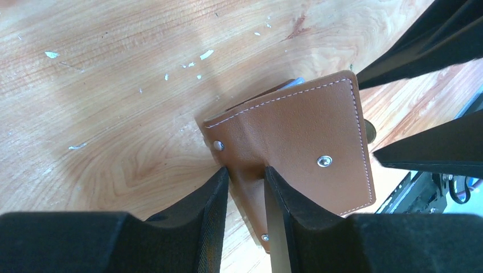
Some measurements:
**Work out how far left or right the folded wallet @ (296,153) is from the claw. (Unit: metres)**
0.030 meters to the right

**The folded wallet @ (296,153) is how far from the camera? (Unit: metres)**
0.144 meters

